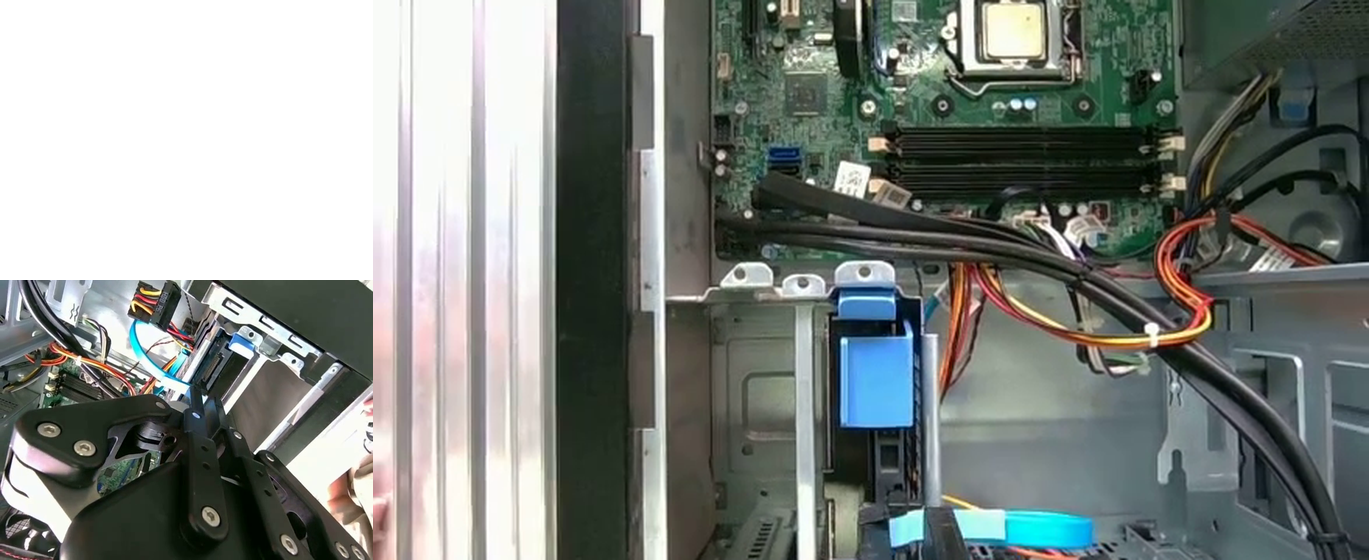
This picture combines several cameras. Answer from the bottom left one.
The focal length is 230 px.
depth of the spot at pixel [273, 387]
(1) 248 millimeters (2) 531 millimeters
1
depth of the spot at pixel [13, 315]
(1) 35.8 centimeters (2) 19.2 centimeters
2
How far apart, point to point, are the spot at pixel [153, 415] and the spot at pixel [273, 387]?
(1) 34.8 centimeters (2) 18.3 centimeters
2
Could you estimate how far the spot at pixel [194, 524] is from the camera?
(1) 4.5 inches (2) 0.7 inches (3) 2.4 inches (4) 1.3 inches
3
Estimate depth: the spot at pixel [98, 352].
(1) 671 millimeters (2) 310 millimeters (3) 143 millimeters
2
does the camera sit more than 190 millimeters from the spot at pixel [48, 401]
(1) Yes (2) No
1
